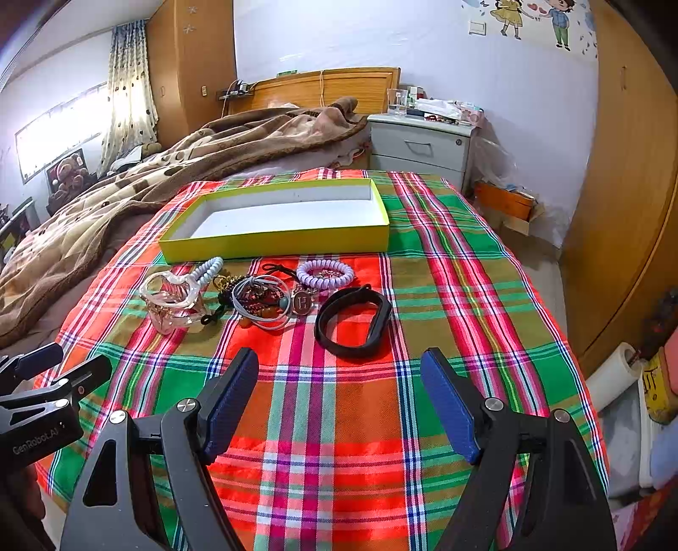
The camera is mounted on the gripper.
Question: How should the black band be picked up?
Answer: Grip one side of its loop gently, keeping clear of the hair ties and bands nearby.

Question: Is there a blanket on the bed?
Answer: Yes, a brown and beige blanket is spread over the bed.

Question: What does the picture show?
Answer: A bedroom where black gripper jaws face a plaid-covered table holding a shallow open box, hair ties and bracelet-like bands, with a bed behind.

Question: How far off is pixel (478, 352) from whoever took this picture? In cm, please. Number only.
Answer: 17.9

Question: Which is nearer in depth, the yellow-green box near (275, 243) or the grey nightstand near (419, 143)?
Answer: yellow-green box

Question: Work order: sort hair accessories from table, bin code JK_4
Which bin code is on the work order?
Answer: The bin code is JK_4.

